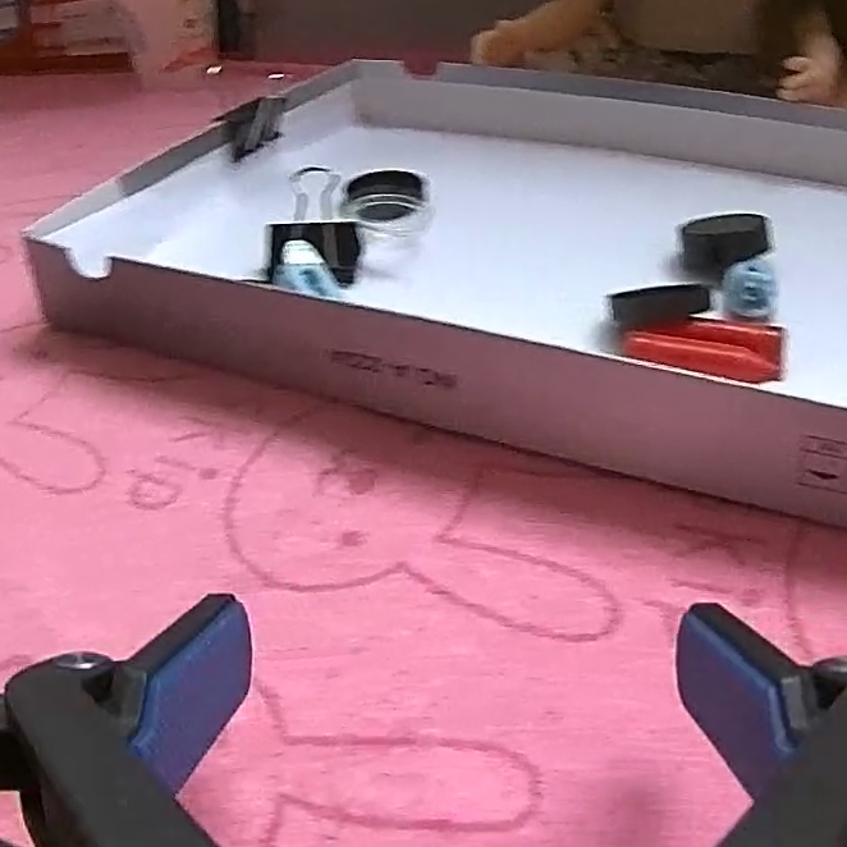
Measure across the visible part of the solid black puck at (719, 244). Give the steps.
Physical size ≈ 3.2 cm
Edges: (681, 249), (771, 238)
Apparent size = √((771 - 681)² + (249 - 238)²) = 91 px
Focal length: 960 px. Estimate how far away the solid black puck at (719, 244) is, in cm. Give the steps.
Distance from the camera = focal length · physical size / apparent size = 960 · 3.2 / 91 = 33.8 cm
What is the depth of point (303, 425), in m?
0.263
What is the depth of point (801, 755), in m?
0.076
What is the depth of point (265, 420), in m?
0.266
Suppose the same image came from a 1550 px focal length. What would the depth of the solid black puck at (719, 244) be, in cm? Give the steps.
Distance from the camera = focal length · physical size / apparent size = 1550 · 3.2 / 91 = 54.5 cm
